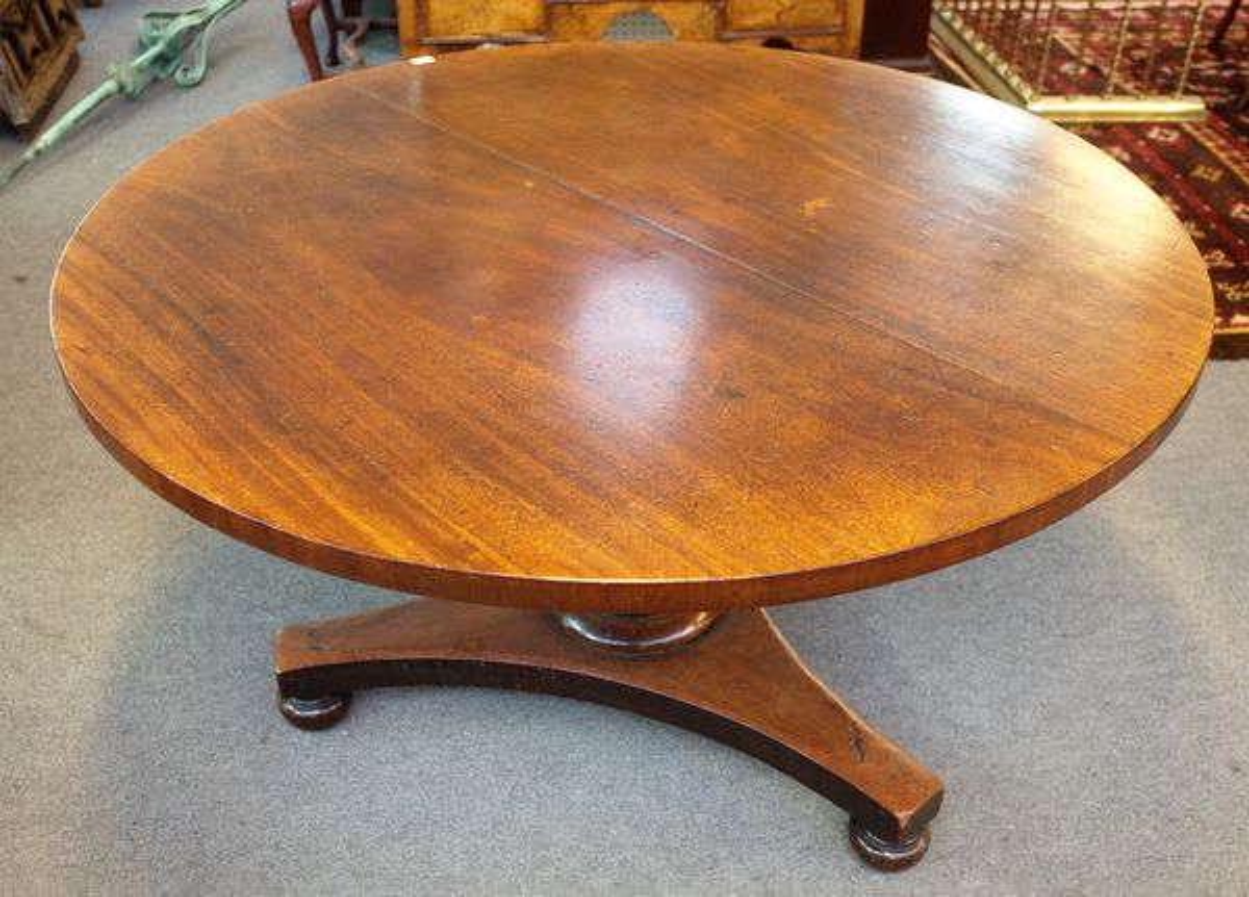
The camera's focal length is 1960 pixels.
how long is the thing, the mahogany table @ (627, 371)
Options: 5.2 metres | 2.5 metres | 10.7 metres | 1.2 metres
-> 1.2 metres
